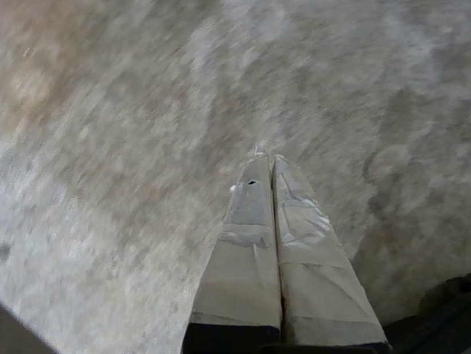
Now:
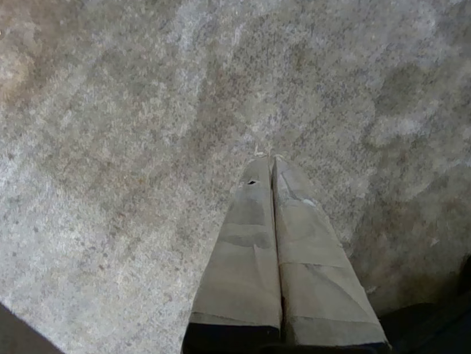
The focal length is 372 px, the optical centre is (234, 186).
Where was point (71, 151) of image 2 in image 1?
[86, 163]
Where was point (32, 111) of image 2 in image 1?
[51, 125]
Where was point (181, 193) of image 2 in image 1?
[189, 205]
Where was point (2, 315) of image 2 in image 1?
[9, 323]
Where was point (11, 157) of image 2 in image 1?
[29, 168]
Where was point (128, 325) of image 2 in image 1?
[133, 335]
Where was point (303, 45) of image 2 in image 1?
[306, 68]
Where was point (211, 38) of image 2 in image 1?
[221, 60]
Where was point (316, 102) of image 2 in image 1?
[319, 121]
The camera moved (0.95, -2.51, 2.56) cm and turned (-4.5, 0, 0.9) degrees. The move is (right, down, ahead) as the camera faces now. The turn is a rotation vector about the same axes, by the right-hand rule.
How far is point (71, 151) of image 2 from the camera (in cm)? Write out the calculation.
In image 1: (86, 163)
Lens distortion: small
Without the rotation = (86, 163) rotated by (4.5, 0, -0.9) degrees = (84, 136)
Shift in y = 136 - 151 = -15 px
Pixels from centre = 136 - 186 = -50 px
Depth = (focal length × move down - pixels from centre × move ahead) / shift = (372 × (-2.51) - (-50) × 2.56) / (-15) = (-933.72 - (-128)) / (-15) = -805.72 / (-15) = 53.7 cm
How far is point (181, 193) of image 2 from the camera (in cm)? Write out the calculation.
In image 1: (189, 205)
Lens distortion: small
Without the rotation = (189, 205) rotated by (4.5, 0, -0.9) degrees = (189, 176)
Shift in y = 176 - 193 = -17 px
Pixels from centre = 176 - 186 = -10 px
Depth = (focal length × move down - pixels from centre × move ahead) / shift = (372 × (-2.51) - (-10) × 2.56) / (-17) = (-933.72 - (-25.6)) / (-17) = -908.12 / (-17) = 53.4 cm
